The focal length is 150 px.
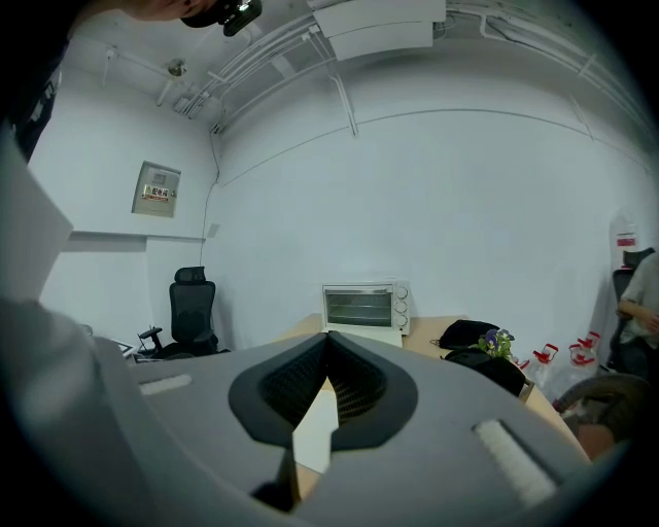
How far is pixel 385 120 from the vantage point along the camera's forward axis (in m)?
0.869

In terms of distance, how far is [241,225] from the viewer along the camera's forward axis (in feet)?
4.573

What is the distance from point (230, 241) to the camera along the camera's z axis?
4.819 feet

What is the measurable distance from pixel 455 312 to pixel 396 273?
1.407 feet

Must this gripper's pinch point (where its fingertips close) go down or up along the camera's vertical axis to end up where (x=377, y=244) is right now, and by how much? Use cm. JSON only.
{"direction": "up", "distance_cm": 13.7}

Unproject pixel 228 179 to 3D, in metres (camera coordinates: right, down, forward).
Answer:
(-1.193, -0.928, 1.530)

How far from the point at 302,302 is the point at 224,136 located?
2.433 meters

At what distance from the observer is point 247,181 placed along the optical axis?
1379 millimetres

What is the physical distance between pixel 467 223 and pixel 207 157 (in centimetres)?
269.1

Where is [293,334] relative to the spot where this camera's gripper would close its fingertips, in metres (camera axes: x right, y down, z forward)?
(-0.177, 0.340, 0.644)

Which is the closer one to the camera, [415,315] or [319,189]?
[415,315]

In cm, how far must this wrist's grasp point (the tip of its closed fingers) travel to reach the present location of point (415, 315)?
93.3

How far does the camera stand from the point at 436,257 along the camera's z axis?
784 mm

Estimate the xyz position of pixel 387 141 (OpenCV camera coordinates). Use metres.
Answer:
(0.394, -0.792, 0.874)

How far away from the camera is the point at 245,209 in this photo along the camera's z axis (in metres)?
1.374

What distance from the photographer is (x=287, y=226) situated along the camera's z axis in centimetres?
116.7

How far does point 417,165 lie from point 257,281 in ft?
4.922

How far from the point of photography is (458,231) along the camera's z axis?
0.729 metres

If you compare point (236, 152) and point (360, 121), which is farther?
point (236, 152)

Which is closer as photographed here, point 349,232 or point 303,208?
point 349,232

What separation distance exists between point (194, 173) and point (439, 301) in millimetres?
2618

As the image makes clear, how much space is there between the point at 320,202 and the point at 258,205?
630 millimetres

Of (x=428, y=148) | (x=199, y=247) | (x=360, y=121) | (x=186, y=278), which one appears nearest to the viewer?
(x=428, y=148)

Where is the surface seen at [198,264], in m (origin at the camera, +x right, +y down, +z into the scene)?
(-1.474, 0.064, 1.446)

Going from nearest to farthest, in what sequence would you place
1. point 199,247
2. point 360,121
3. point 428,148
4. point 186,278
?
1. point 428,148
2. point 360,121
3. point 186,278
4. point 199,247

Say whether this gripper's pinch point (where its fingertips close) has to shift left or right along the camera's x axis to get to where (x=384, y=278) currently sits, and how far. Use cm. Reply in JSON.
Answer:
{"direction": "right", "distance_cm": 33.7}

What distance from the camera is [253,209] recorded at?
1.327 m
